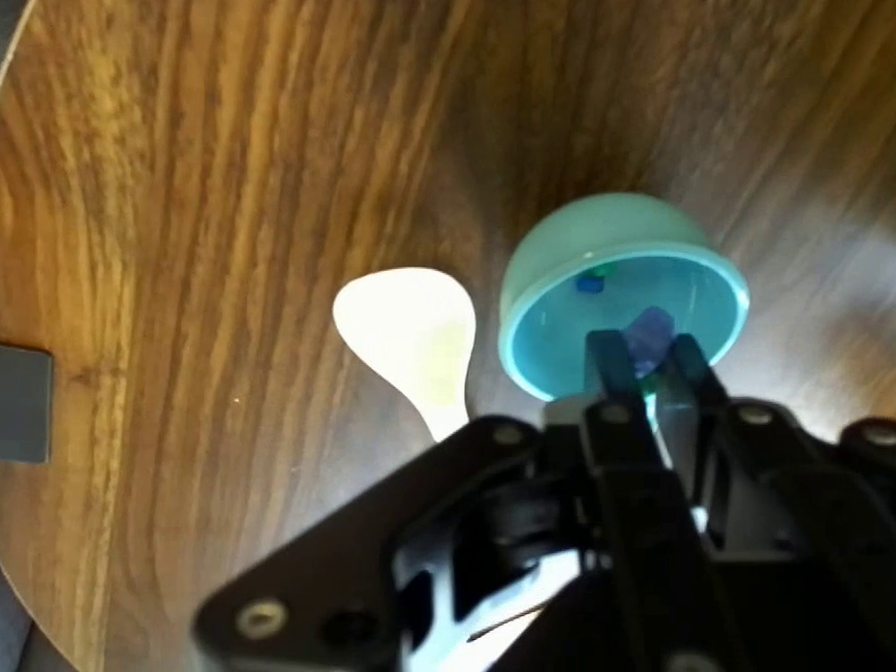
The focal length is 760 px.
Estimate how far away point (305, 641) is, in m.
0.081
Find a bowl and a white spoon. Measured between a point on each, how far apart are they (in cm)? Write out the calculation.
Bowl: pixel (625, 239), depth ≈ 16.4 cm
White spoon: pixel (405, 316), depth ≈ 20.7 cm
Gap in the image plane ≈ 5.6 cm
Depth gap = 20.7 − 16.4 = 4.3 cm
Total distance = √(gap in the image plane² + depth gap²) = √(5.6² + 4.3²) = 7.1 cm
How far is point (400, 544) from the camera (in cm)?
9.5
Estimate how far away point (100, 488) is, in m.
0.254
